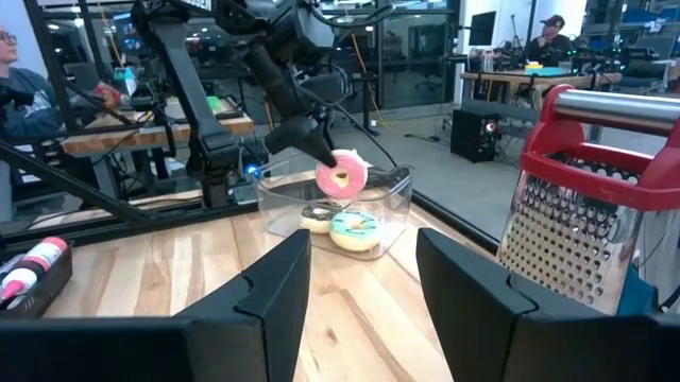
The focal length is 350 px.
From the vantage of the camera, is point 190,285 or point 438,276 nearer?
point 438,276

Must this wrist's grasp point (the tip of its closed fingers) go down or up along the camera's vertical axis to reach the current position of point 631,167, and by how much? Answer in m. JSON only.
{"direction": "up", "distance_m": 0.036}

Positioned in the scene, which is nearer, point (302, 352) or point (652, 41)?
point (302, 352)

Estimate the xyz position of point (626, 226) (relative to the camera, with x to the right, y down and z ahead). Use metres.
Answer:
(0.197, 0.026, 0.235)

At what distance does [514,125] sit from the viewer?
3500 mm

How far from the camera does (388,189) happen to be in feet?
2.531

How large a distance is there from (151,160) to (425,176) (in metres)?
2.404

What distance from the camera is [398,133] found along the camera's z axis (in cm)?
491.7

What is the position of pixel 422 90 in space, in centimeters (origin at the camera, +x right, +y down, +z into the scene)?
(128.3, -152.1, 533.0)

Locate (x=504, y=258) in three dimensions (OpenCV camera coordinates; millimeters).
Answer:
(162, 68, 337)

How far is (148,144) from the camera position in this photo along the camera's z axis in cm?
151.1

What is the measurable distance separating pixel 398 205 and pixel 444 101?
17.407ft

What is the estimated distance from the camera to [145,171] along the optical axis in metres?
2.731

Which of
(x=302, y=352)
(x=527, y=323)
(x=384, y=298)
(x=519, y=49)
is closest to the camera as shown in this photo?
(x=527, y=323)

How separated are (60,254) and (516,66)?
3.977 m

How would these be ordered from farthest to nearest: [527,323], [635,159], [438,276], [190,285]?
[190,285] → [635,159] → [438,276] → [527,323]

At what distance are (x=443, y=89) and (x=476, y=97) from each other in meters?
1.727

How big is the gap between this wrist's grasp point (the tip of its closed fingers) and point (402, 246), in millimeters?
459

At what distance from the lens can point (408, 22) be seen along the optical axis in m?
4.927

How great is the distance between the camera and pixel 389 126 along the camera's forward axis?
5.219 metres

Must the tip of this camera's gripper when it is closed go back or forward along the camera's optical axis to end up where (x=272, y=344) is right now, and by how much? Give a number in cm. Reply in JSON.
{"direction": "back", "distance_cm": 4.4}

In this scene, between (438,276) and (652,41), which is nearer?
(438,276)

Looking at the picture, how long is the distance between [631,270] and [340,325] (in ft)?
0.917

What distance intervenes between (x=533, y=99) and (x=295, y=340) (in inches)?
153.16

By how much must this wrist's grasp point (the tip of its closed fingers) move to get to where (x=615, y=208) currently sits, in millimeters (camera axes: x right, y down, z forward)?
(181, -5, 128)

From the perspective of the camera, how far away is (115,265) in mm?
533

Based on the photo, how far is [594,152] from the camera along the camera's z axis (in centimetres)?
30.0
